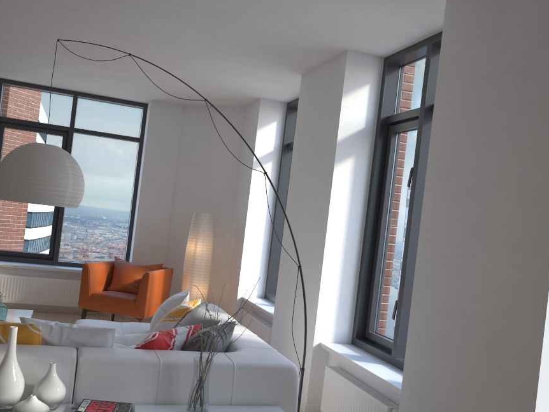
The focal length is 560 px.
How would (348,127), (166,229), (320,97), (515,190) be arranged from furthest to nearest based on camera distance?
1. (166,229)
2. (320,97)
3. (348,127)
4. (515,190)

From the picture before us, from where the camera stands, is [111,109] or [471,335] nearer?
[471,335]

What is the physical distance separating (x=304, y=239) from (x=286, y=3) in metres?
2.04

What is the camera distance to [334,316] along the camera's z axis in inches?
182

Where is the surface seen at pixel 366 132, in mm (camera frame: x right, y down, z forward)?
(762, -606, 4712)

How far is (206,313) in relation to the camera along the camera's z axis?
13.4 feet

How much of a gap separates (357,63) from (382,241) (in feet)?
4.83

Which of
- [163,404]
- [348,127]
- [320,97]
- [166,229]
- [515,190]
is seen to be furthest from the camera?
[166,229]

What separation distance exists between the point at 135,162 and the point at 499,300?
631 centimetres

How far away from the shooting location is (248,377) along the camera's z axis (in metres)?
3.13

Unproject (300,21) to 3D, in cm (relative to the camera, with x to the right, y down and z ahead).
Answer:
(19, -134, 413)

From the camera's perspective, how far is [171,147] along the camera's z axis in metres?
7.81

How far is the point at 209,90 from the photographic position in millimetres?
6704

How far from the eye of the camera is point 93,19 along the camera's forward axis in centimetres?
460

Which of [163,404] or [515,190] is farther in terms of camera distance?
[163,404]

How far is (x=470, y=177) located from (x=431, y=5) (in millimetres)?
1271

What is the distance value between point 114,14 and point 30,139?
12.6 feet

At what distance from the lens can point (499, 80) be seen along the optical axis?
289cm

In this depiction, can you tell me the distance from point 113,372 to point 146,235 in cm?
493

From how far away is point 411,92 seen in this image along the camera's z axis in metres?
4.53

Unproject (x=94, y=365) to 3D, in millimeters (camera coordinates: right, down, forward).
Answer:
(-923, 816, 2861)

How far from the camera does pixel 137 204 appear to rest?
25.4ft

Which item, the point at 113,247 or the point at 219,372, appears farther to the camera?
the point at 113,247
